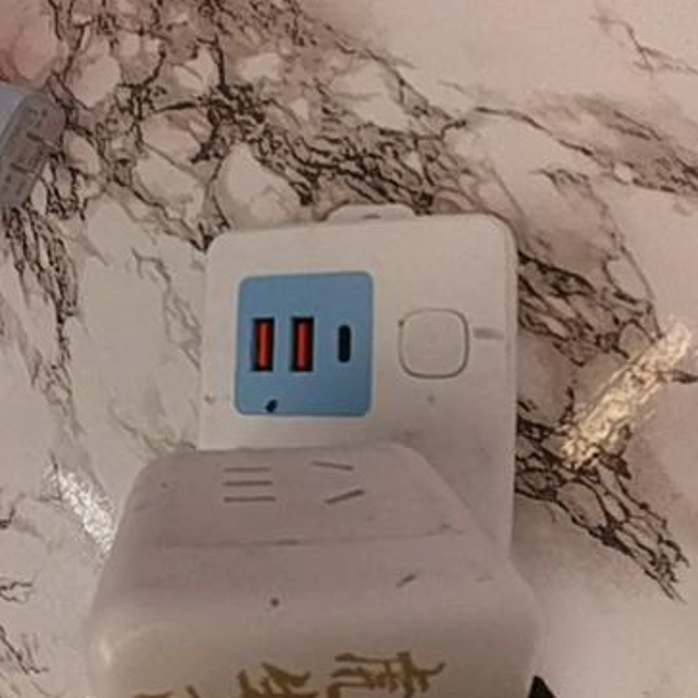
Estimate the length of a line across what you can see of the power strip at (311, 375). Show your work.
True size ≈ 7.5 cm
Endpoints: (202, 372), (513, 381)
Size in pixels = √((513 − 202)² + (381 − 372)²) = 311 px
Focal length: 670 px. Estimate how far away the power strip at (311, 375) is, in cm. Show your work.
Depth = focal length × true size / size in pixels = 670 × 7.5 / 311 = 16.2 cm
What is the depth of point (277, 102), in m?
0.197
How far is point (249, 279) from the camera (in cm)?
16.3
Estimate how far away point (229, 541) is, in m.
0.083
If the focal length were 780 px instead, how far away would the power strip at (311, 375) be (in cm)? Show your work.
Depth = focal length × true size / size in pixels = 780 × 7.5 / 311 = 18.8 cm
